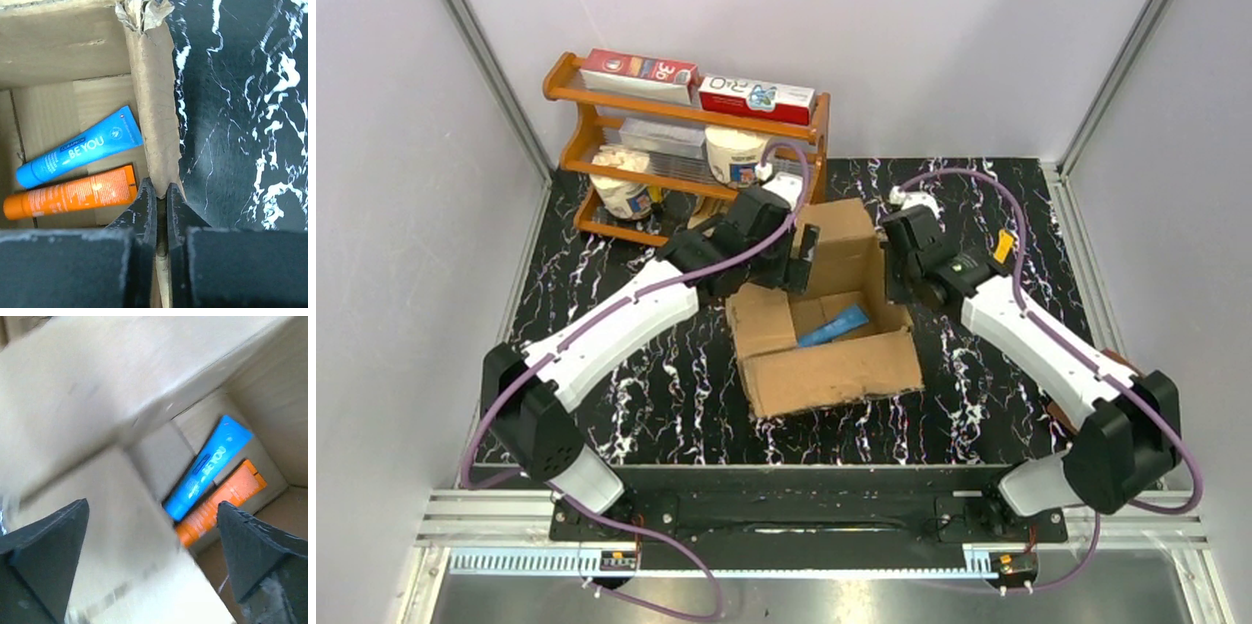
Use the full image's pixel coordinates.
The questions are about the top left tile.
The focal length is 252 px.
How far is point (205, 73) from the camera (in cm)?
29.6
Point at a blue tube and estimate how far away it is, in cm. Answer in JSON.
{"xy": [78, 154], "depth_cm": 27.6}
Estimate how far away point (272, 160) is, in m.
0.306
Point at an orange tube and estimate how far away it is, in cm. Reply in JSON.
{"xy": [68, 196], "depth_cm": 28.4}
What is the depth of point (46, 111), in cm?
30.0
